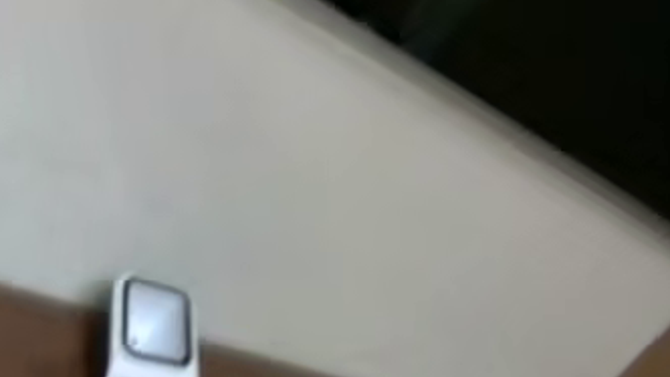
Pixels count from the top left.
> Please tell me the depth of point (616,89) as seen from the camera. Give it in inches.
31.4 inches
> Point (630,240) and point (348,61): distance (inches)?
19.5 inches
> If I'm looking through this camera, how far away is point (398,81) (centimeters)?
65.0 centimeters
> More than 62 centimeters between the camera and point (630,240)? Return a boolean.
true
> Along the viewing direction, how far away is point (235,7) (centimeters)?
56.0 centimeters
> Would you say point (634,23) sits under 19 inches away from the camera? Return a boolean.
false
